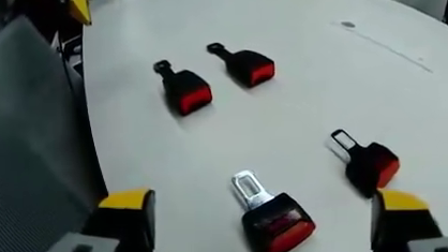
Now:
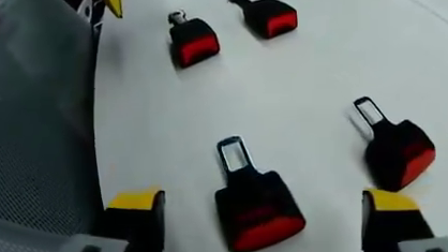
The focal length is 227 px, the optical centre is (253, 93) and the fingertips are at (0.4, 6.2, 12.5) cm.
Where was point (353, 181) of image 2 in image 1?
[340, 193]
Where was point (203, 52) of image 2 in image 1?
[199, 101]
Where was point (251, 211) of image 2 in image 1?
[275, 223]
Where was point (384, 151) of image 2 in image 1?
[360, 168]
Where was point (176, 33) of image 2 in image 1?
[170, 85]
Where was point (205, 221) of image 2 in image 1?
[234, 241]
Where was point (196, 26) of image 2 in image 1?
[187, 77]
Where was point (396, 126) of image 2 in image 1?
[366, 148]
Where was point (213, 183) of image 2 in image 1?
[234, 211]
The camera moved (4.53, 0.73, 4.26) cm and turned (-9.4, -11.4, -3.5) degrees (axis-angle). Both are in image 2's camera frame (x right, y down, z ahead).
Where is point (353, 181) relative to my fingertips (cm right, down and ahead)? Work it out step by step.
Match in image 1: (340, 193)
Lens distortion: large, but it mostly cancels out here
With the camera's turn undone = (340, 193) rotated by (9.4, 11.4, 3.5) degrees = (384, 165)
Shift in x = 384 - 353 = 31 px
Pixels from centre = 384 - 253 = 131 px
Depth = (focal length · move right - pixels from centre · move ahead) / shift = (227 · 4.53 - 131 · 4.26) / 31 = (1028.31 - 558.06) / 31 = 470.25 / 31 = 15.2 cm
Right of the camera ≈ 7.6 cm
Down from the camera ≈ 6.7 cm
From the fingertips = (right, down, depth) - fingertips = (7.6, 6.7, 15.2) - (0.4, 6.2, 12.5) = (7.2, 0.5, 2.7) cm
If I closed now, would that point be between the fingertips? no
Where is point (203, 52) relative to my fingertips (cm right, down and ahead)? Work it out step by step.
Match in image 1: (199, 101)
Lens distortion: small
With the camera's turn undone = (199, 101) rotated by (9.4, 11.4, 3.5) degrees = (246, 62)
Shift in x = 246 - 203 = 43 px
Pixels from centre = 246 - 253 = -7 px
Depth = (focal length · move right - pixels from centre · move ahead) / shift = (227 · 4.53 - (-7) · 4.26) / 43 = (1028.31 - (-29.82)) / 43 = 1058.13 / 43 = 24.6 cm
Right of the camera ≈ -5.6 cm
Down from the camera ≈ -4.7 cm
From the fingertips = (right, down, depth) - fingertips = (-5.6, -4.7, 24.6) - (0.4, 6.2, 12.5) = (-6.0, -10.9, 12.1) cm
If I closed now, would that point be between the fingertips? no
